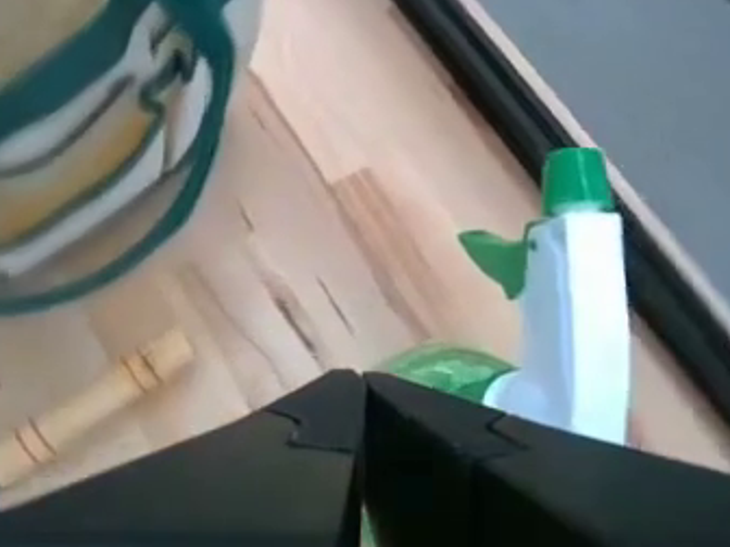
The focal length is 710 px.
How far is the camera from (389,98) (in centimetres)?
38.0

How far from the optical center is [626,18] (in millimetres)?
1699

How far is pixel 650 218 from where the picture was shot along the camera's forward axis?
366 millimetres

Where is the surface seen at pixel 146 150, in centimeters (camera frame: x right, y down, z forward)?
(-7.6, -4.3, 23.9)

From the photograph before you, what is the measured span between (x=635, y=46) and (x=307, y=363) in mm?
1595

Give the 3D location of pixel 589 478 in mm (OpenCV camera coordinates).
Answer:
(19, 17, 61)

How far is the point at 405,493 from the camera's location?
0.083m

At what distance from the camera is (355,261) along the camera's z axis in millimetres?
337

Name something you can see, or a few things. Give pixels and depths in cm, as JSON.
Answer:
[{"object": "bottle", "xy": [568, 300], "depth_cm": 16.7}]

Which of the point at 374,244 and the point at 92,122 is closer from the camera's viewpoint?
the point at 92,122

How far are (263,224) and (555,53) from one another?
1437 millimetres

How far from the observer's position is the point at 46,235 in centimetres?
23.4

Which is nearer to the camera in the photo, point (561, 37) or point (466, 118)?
point (466, 118)

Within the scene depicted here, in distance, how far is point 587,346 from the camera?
164 mm

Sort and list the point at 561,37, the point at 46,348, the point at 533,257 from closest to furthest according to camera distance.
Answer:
the point at 533,257 → the point at 46,348 → the point at 561,37

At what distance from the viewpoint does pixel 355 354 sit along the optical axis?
0.318 m

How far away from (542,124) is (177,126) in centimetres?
19.6

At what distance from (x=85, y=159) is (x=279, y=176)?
0.133 meters
